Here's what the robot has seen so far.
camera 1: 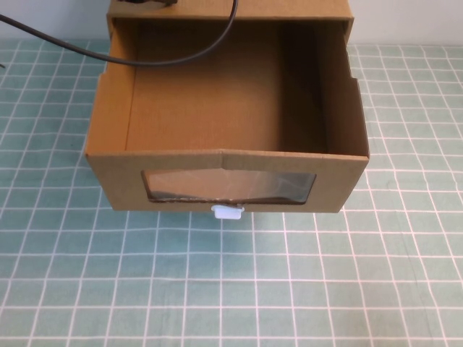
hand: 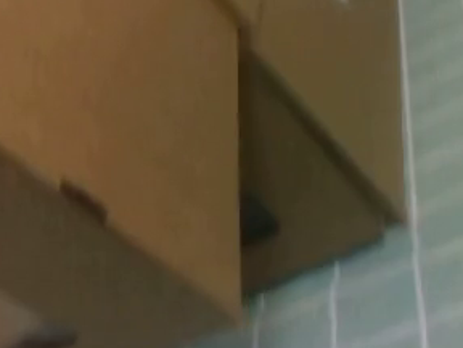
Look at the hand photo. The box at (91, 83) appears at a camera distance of 29.1 centimetres.
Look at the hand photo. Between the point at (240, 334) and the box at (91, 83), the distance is 21.0 centimetres.
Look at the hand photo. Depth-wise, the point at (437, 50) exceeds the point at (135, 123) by 24.4 centimetres.
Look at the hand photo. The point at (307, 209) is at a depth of 44.5 centimetres.
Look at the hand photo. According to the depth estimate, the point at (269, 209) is 44.6 centimetres from the camera.
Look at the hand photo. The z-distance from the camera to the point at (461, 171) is 45.5 centimetres.
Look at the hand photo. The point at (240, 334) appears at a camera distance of 46.8 centimetres.
